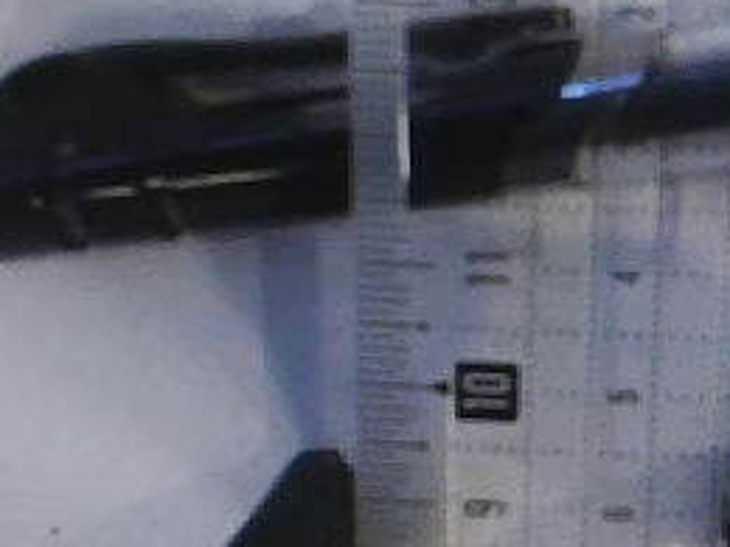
Find the depth of the spot at (680, 281). Give it in centimetres.
10.3
Is the spot at (226, 408) less than 20 cm away from where the picture was taken? Return a boolean.
True
The spot at (284, 309) is how far from the spot at (489, 298)? Give it in centimetres.
2.1
Depth reading at the spot at (644, 475)? Give it in centimetres.
10.8
Find the depth of the spot at (489, 298). Give it in centimetres.
10.5
